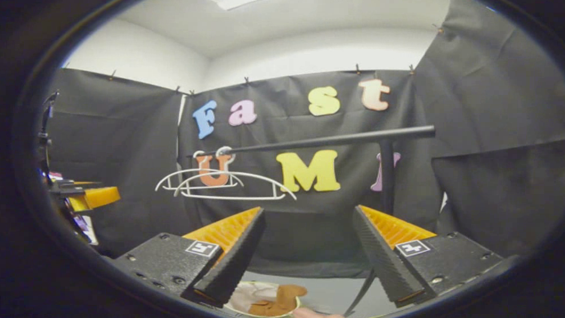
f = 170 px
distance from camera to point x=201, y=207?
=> 43.4 inches
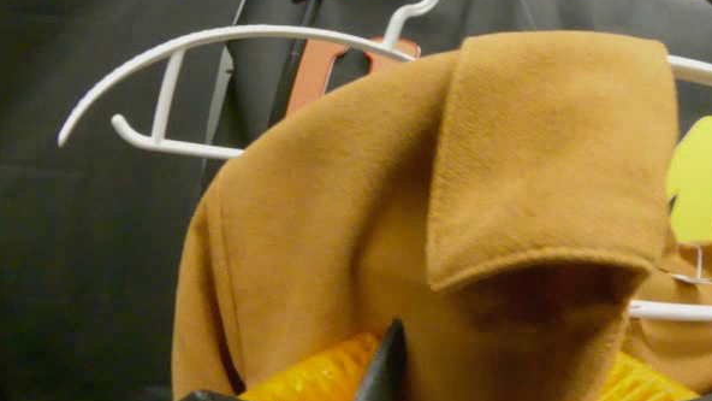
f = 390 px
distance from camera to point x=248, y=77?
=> 34.5 inches
